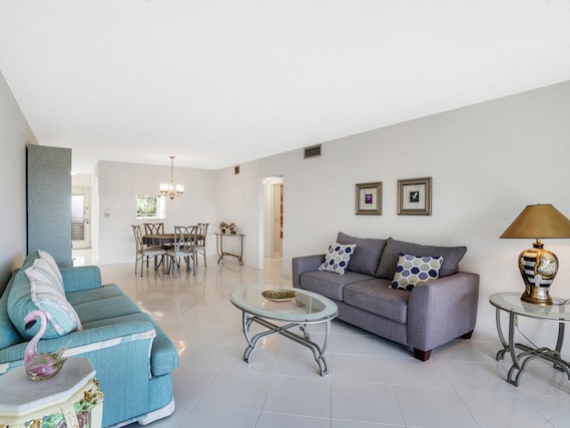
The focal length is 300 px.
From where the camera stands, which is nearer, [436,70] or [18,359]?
[18,359]

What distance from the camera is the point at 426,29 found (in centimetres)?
178

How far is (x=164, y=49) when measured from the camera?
2042mm

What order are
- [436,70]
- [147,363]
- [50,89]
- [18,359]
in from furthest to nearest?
1. [50,89]
2. [436,70]
3. [147,363]
4. [18,359]

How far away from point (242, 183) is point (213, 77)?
4.52m

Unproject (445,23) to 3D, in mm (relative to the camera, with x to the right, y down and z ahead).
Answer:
(921, -1093, 1720)

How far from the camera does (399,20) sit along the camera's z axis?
170 cm

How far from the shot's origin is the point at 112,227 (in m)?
6.83

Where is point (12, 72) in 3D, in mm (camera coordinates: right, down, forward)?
(-2160, -1121, 2431)

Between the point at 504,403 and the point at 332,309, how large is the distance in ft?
4.13

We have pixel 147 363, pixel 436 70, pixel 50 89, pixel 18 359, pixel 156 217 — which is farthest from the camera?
pixel 156 217

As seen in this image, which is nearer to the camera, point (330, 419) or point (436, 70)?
point (330, 419)

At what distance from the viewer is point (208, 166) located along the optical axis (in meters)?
7.61

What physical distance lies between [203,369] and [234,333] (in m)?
0.71

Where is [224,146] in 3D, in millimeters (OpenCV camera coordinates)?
(-1017, -1141, 5149)

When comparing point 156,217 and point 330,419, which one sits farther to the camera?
point 156,217

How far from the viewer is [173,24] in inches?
69.5

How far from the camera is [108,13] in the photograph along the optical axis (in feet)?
5.49

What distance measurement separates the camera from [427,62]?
85.7 inches

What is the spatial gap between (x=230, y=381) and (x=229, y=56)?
2.33 metres

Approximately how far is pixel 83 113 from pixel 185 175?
14.1 ft

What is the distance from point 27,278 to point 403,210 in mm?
3479

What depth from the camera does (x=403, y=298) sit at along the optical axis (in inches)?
106
